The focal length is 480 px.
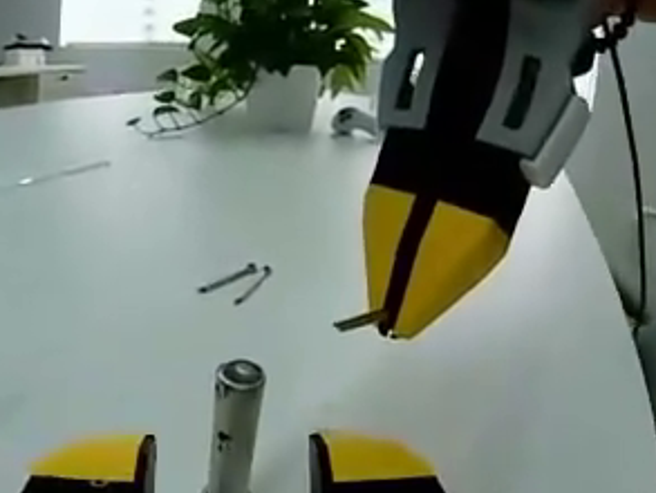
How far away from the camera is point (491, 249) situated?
0.457 ft

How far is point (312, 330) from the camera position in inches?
10.42

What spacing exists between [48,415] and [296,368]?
0.120 meters

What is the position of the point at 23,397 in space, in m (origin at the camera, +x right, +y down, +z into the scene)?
(-0.128, 0.068, 0.166)

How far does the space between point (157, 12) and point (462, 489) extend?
3571mm

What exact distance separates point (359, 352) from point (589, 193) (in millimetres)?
2272

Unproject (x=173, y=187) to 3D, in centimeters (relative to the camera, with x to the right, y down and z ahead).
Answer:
(-16.0, -6.2, 47.2)

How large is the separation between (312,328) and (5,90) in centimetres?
359.8

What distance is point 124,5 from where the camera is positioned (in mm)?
3099

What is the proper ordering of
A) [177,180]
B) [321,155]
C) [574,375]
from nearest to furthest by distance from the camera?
[574,375]
[177,180]
[321,155]

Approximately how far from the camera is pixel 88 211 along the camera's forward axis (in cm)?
37.6

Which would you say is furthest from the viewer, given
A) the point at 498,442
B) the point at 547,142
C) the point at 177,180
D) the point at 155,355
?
the point at 177,180

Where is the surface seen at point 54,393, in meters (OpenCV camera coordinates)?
(-0.116, 0.067, 0.175)

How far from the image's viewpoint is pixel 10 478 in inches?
5.02

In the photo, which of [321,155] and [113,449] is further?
[321,155]

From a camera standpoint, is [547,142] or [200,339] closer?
[547,142]

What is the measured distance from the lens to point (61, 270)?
27.5cm

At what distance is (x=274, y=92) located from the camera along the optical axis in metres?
0.813

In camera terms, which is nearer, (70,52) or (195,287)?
(195,287)

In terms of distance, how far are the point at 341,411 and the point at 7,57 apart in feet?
13.135

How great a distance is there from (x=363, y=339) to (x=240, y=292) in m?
0.084

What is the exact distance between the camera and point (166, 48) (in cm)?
296.8

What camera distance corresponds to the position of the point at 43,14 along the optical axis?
11.547ft
